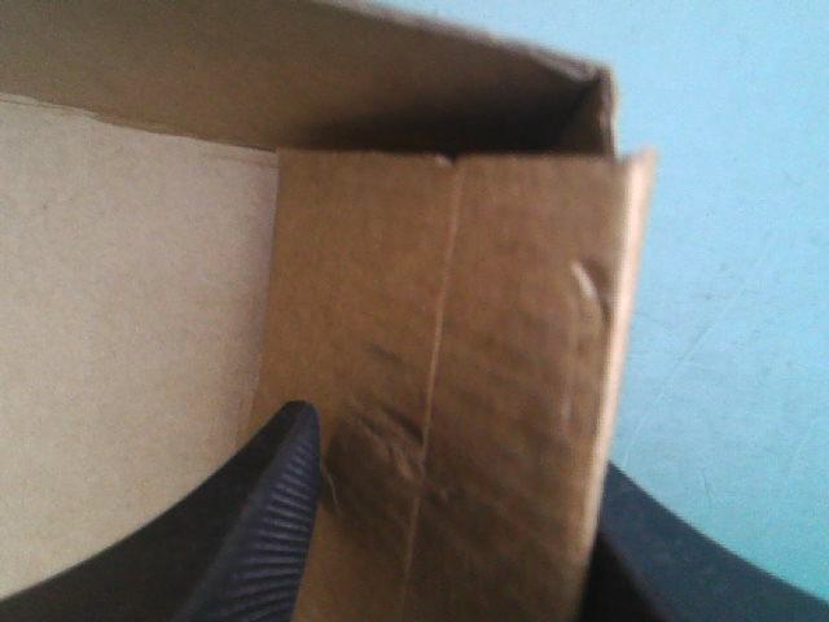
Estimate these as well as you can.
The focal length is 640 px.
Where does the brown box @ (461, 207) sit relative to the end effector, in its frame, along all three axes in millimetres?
Go 6 mm right, 50 mm up and 10 mm back.
